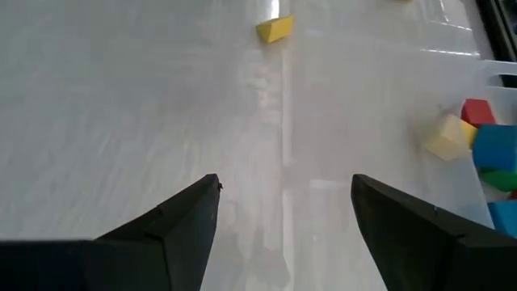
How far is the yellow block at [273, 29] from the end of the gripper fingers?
23.4 centimetres
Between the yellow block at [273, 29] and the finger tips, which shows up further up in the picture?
the yellow block at [273, 29]
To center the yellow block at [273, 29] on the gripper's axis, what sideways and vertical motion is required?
right by 0.6 centimetres, up by 7.4 centimetres
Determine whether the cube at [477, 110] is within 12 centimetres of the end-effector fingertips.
nope
